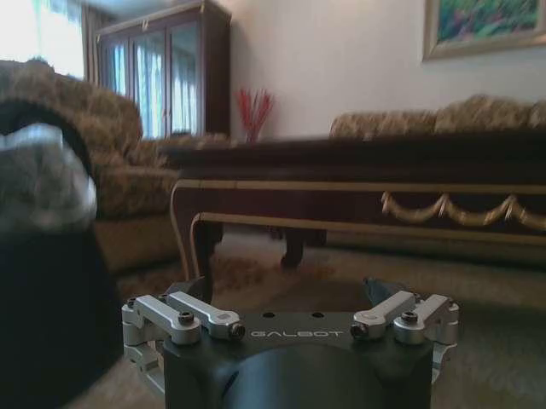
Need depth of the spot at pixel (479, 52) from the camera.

2.38m

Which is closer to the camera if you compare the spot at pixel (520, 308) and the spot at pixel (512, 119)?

the spot at pixel (520, 308)

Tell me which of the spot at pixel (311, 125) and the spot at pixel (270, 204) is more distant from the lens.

the spot at pixel (311, 125)

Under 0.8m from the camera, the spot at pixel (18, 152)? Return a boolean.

true

